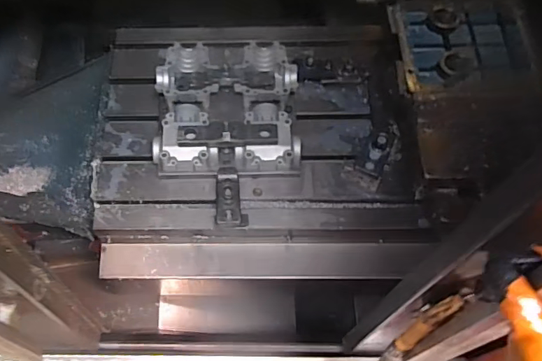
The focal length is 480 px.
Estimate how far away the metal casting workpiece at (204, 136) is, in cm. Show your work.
Opposite edges: (152, 146), (301, 146)
True size ≈ 32.4 cm
Apparent size = 301 - 152 = 149 px
Distance from the camera = focal length · true size / apparent size = 480 · 32.4 / 149 = 104.4 cm
